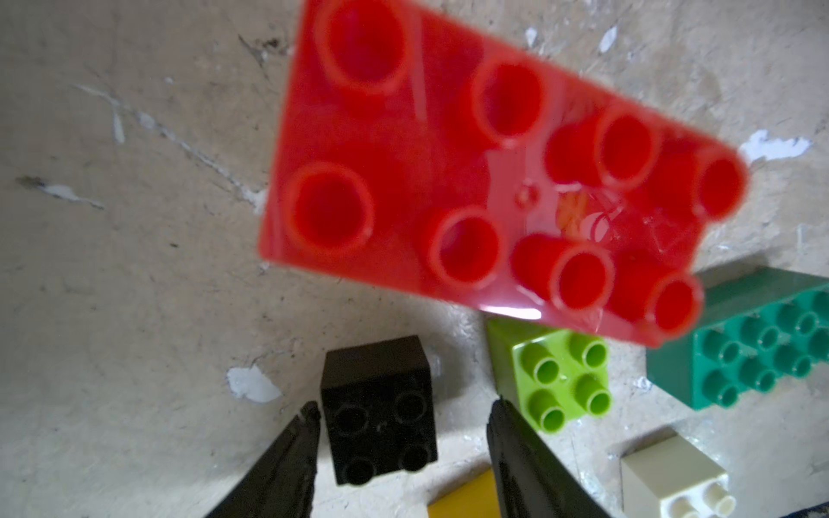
[request] If a finger tracing straight across the picture must touch the lime green brick at x=555, y=376 before the loose black brick at x=378, y=412, does it start from the left or right?
[reply] right
[request] Taking error as where the robot ended minus where it should be, in image x increasing rightward: if it should be at the loose black brick at x=378, y=412 but ended at the lime green brick at x=555, y=376, is the error negative or positive?
[reply] positive
